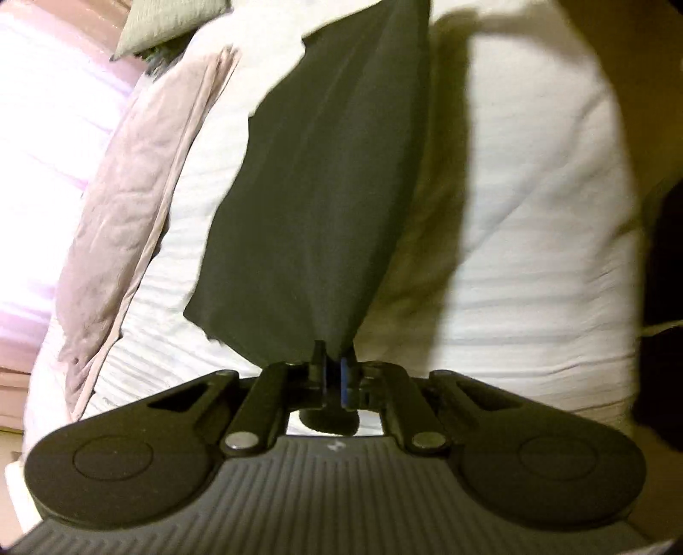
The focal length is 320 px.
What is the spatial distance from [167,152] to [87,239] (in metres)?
0.258

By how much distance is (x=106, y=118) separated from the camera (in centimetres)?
120.8

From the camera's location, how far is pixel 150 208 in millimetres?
499

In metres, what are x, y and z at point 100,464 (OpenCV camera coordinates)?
(-0.048, 0.037, 0.042)

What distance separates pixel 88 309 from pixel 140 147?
345mm

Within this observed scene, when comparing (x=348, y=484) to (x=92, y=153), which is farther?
(x=92, y=153)

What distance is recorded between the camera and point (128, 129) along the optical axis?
0.567 m

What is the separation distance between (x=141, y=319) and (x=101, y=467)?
49.6cm

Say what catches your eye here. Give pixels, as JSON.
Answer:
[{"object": "dark garment", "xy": [316, 205]}, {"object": "bed", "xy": [534, 256]}]

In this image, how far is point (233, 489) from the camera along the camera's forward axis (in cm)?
4.5

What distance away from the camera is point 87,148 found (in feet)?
3.975

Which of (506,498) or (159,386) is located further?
(159,386)

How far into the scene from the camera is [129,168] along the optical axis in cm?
53.4

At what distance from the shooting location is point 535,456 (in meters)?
0.047

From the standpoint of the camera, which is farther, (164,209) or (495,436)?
(164,209)

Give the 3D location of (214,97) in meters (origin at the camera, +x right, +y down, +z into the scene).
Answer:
(-0.261, -0.378, 0.552)

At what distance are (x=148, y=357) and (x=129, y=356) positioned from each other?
1.87 inches

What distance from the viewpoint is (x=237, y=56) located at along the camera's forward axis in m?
0.571
